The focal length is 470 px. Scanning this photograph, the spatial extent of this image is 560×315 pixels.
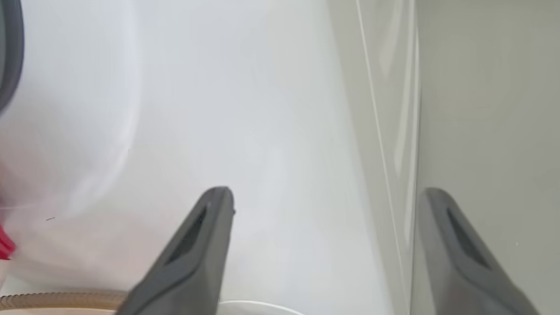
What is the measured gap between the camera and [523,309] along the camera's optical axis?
6.9cm

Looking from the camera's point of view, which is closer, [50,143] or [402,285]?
[50,143]

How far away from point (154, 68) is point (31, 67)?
0.302 feet

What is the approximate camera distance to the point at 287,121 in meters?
0.214

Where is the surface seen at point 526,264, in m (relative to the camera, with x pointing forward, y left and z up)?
(0.465, -0.255, -0.111)

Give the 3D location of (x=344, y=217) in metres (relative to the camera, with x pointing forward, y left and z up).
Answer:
(0.259, -0.036, -0.034)

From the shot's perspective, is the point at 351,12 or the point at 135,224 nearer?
the point at 351,12

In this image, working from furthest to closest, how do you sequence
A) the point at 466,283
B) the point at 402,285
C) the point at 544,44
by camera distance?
the point at 544,44
the point at 402,285
the point at 466,283

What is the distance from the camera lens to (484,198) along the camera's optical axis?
0.538 m

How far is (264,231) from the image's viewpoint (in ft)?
0.938

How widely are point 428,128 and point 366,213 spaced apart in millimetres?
432

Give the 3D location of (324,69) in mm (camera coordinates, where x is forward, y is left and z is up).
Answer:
(189, -18, 36)

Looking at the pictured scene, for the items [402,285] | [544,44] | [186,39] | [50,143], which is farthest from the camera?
[544,44]

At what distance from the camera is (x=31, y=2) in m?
0.224

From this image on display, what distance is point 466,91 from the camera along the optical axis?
0.678 m

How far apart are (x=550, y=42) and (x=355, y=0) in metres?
0.650

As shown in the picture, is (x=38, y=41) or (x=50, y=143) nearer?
(x=38, y=41)

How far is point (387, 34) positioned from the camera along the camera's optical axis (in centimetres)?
31.9

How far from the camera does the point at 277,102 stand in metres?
0.207

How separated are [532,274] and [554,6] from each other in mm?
551

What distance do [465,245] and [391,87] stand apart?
0.886 ft

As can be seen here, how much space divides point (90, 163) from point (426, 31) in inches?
27.21

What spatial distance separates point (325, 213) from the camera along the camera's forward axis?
0.852 ft
